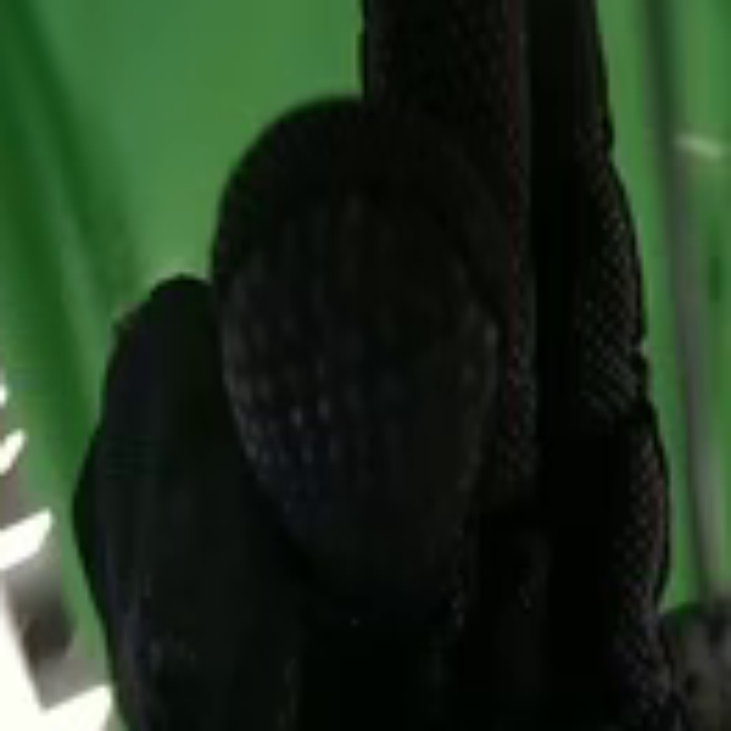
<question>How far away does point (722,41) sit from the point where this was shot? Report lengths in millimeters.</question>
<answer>1218 mm</answer>
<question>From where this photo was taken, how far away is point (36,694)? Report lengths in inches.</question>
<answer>121.3 in</answer>
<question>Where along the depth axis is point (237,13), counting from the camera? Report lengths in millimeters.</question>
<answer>1282 mm</answer>
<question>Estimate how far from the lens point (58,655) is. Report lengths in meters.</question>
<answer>3.072 m</answer>
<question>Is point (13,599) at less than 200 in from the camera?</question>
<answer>yes</answer>
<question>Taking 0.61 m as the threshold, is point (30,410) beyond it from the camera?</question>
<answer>yes</answer>
